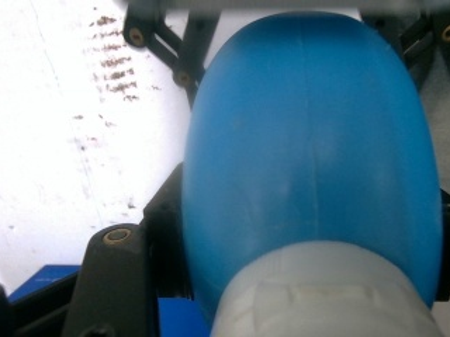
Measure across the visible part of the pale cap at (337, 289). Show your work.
Real span ≈ 3.4 cm
Edges: (227, 289), (414, 289)
Span in the image = 414 - 227 = 187 px
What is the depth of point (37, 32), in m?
0.266
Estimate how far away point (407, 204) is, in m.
0.067
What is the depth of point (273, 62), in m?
0.073
